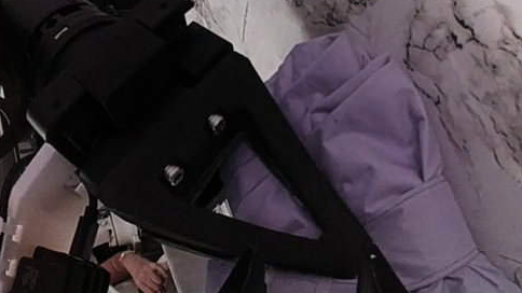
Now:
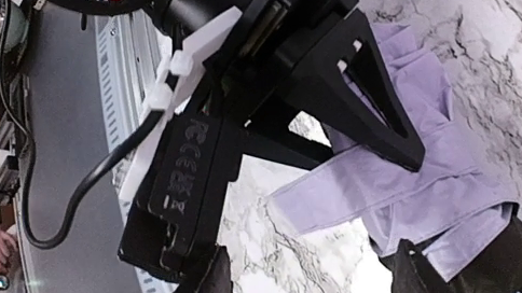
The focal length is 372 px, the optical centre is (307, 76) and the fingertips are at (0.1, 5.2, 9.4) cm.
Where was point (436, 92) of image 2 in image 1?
[403, 132]
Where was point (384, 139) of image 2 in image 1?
[264, 256]
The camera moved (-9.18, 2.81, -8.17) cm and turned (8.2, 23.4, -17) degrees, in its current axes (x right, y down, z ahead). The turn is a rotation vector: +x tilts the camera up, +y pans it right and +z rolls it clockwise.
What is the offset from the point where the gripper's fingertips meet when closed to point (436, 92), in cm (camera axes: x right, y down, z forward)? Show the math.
In image 1: (403, 132)
Lens distortion: small
Without the rotation = (403, 132) rotated by (-8.2, -23.4, 17) degrees = (222, 191)
Parallax in x = 222 - 436 = -214 px
Pixels from centre = 222 - 307 = -85 px
Depth = (focal length · move right - pixels from centre · move ahead) / parallax = (372 · (-9.18) - (-85) · (-8.17)) / (-214) = (-3414.96 - 694.45) / (-214) = -4109.41 / (-214) = 19.2 cm
Right of the camera ≈ 6.9 cm
Down from the camera ≈ 0.9 cm
From the fingertips = (right, down, depth) - fingertips = (6.9, 0.9, 19.2) - (0.1, 5.2, 9.4) = (6.8, -4.3, 9.8) cm
Is that point where the fingertips would close? no
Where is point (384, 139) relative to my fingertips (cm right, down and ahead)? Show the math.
In image 1: (264, 256)
Lens distortion: significant, but it mostly cancels in the depth
Without the rotation = (264, 256) rotated by (-8.2, -23.4, 17) degrees = (1, 317)
Parallax in x = 1 - 384 = -383 px
Pixels from centre = 1 - 307 = -306 px
Depth = (focal length · move right - pixels from centre · move ahead) / parallax = (372 · (-9.18) - (-306) · (-8.17)) / (-383) = (-3414.96 - 2500.02) / (-383) = -5914.98 / (-383) = 15.4 cm
Right of the camera = (x - centre x) · depth / focal length = (384 - 307) · 15.4 / 372 = 3.2 cm
Down from the camera = (y - centre y) · depth / focal length = (139 - 76) · 15.4 / 372 = 2.6 cm
From the fingertips = (right, down, depth) - fingertips = (3.2, 2.6, 15.4) - (0.1, 5.2, 9.4) = (3.1, -2.6, 6.0) cm
Is that point where the fingertips would close? no
